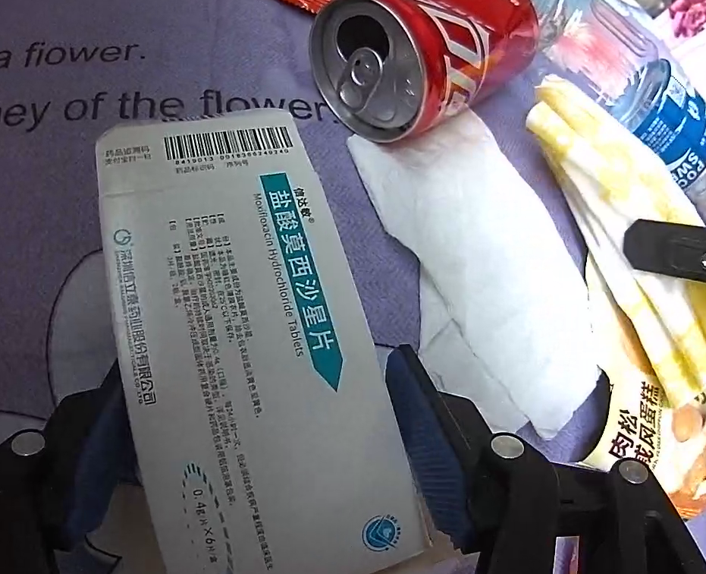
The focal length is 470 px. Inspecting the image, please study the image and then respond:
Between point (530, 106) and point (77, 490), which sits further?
point (530, 106)

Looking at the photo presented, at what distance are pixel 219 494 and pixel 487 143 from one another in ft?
0.53

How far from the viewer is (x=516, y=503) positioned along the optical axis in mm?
70

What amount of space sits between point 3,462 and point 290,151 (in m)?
0.11

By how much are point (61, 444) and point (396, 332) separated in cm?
10.1

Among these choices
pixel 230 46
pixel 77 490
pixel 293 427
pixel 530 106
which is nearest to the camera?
pixel 77 490

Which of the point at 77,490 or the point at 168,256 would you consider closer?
the point at 77,490

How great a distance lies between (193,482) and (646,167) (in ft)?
0.60

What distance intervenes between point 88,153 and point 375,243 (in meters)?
0.10

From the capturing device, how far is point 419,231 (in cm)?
15.8

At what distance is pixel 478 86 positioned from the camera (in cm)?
15.8

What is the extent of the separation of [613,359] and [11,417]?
199 mm

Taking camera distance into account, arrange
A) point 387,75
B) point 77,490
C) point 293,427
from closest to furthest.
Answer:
1. point 77,490
2. point 293,427
3. point 387,75

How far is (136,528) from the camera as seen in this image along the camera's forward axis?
4.00 inches

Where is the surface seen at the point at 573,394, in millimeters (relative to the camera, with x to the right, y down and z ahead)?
(78, 38, 148)

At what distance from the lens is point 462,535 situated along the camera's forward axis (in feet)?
0.24

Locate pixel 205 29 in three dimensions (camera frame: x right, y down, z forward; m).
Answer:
(-0.060, -0.109, 0.168)

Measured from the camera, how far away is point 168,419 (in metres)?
0.09

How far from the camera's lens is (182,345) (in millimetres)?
99

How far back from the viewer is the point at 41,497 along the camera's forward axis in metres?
0.06

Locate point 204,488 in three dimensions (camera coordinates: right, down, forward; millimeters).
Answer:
(-30, 44, 90)

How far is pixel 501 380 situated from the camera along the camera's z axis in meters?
0.15

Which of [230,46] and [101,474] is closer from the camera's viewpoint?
[101,474]
